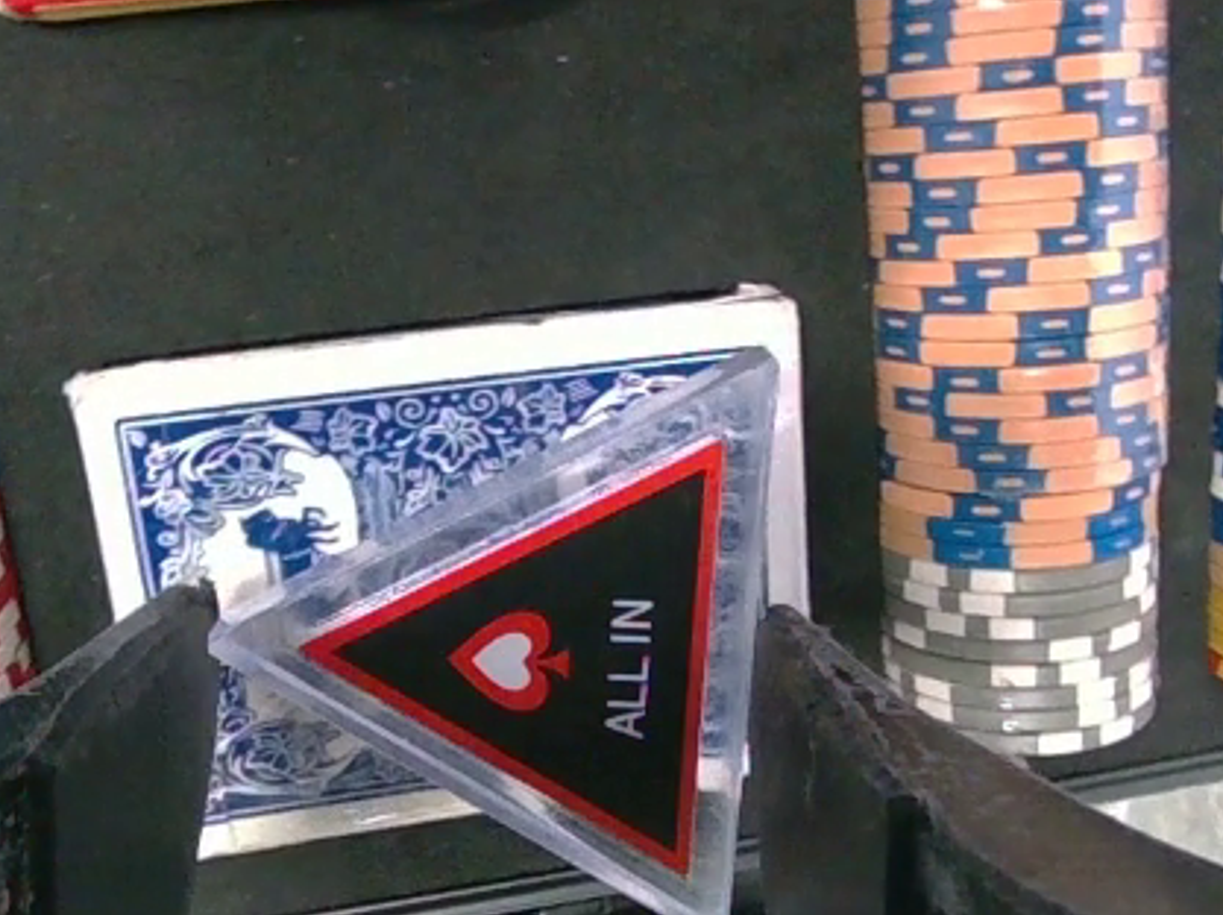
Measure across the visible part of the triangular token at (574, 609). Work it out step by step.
Physical span ≈ 5.8 cm
Opposite edges: (466, 795), (714, 370)
Span in pixels = √((714 − 466)² + (795 − 370)²) = 492 px
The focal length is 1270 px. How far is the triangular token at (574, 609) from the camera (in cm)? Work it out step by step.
Depth = focal length × physical span ÷ span in pixels = 1270 × 5.8 ÷ 492 = 15.0 cm
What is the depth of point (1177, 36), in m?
0.17
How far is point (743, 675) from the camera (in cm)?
15.0
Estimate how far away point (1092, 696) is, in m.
0.17
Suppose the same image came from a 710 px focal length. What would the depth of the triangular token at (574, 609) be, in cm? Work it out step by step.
Depth = focal length × physical span ÷ span in pixels = 710 × 5.8 ÷ 492 = 8.4 cm
